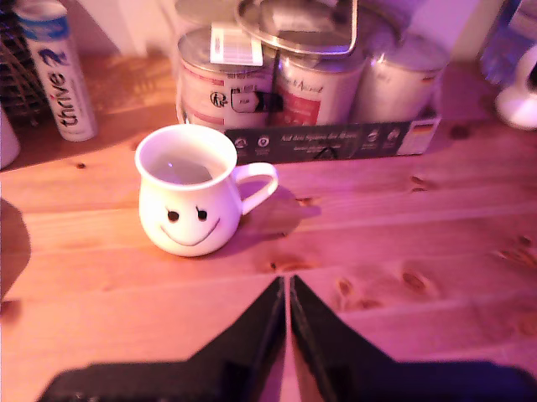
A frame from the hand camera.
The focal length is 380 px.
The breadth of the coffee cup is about 11.1 centimetres.
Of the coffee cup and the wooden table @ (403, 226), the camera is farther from the wooden table.
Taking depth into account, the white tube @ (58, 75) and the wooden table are 38.4 centimetres apart.
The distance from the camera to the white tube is 38.4 centimetres.
